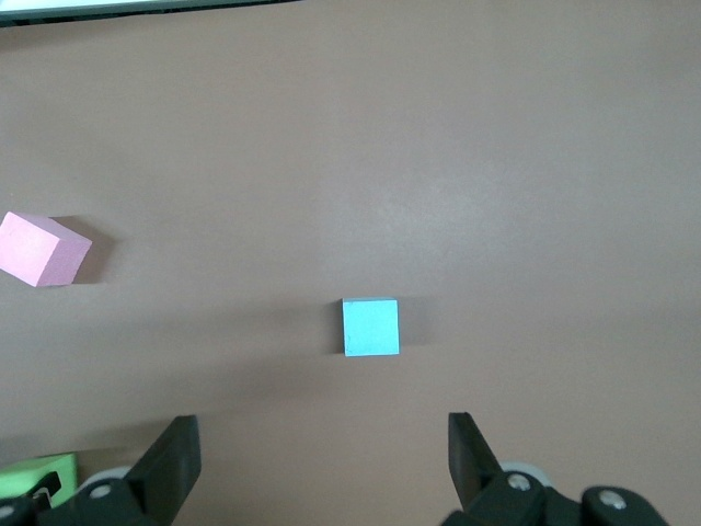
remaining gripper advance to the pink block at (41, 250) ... 0.301 m
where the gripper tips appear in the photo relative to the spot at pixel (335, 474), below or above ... above
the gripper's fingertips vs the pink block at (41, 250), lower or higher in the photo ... lower
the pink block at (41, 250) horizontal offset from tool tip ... left: 0.324 m
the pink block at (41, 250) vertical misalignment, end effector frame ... up: 0.041 m
